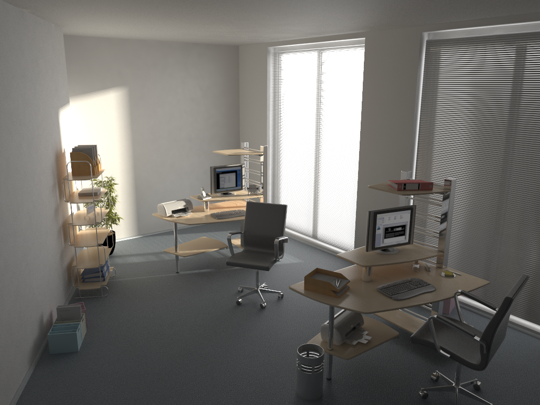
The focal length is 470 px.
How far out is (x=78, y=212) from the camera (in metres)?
5.53

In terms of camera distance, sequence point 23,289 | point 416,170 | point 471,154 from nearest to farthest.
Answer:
1. point 23,289
2. point 471,154
3. point 416,170

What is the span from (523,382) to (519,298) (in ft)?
3.58

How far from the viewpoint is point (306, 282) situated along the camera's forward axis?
3.82 metres

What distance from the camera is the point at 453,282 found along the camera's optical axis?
4.01 m

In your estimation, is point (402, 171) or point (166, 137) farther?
point (166, 137)

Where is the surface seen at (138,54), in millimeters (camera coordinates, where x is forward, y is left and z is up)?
(6887, 1930, 2178)

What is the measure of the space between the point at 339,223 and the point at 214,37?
3125 millimetres

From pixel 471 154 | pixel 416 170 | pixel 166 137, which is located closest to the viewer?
pixel 471 154

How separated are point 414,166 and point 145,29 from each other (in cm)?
358

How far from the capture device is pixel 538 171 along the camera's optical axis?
4.39 m

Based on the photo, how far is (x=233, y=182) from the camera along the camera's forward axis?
639 cm

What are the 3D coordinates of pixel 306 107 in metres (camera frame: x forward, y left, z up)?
(6.84, -0.54, 1.39)

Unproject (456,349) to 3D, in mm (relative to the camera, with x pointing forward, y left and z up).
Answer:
(3371, -1348, -1063)

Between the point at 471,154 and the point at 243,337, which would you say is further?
the point at 471,154

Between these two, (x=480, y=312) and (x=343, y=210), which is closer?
(x=480, y=312)

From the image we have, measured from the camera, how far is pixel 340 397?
365 centimetres

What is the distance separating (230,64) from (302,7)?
4.09 metres

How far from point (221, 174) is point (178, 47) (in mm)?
2369

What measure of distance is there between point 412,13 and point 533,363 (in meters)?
3.28

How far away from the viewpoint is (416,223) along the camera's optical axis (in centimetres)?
558

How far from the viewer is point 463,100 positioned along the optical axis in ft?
16.0

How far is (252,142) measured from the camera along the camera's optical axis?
7.95m
